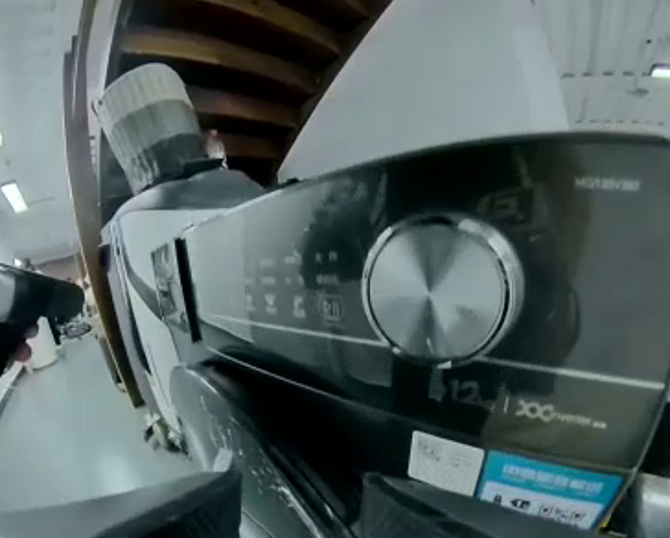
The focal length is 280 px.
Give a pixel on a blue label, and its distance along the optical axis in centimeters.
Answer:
[534,487], 9.2 centimeters

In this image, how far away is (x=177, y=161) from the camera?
892 millimetres

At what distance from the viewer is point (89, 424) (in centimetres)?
119.5

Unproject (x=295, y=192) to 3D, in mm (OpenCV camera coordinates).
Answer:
(-23, -47, 172)

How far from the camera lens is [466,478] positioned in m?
0.116

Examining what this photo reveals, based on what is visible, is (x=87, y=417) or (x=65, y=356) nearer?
(x=87, y=417)

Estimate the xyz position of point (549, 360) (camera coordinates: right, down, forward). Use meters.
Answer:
(0.086, 0.031, 0.093)

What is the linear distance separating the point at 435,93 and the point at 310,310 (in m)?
1.699

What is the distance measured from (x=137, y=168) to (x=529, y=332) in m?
1.174

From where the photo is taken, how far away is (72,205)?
122.6cm

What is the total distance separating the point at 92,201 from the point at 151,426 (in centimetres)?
130.6

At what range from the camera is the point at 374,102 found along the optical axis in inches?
63.74

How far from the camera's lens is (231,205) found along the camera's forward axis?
838 mm

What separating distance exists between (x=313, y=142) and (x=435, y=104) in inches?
31.91

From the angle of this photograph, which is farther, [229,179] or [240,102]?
[240,102]

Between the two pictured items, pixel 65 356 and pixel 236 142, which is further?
pixel 65 356

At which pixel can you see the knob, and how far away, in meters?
[442, 288], 0.107 meters

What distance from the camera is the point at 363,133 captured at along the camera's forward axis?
170.0cm

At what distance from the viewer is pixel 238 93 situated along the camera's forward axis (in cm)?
154.4
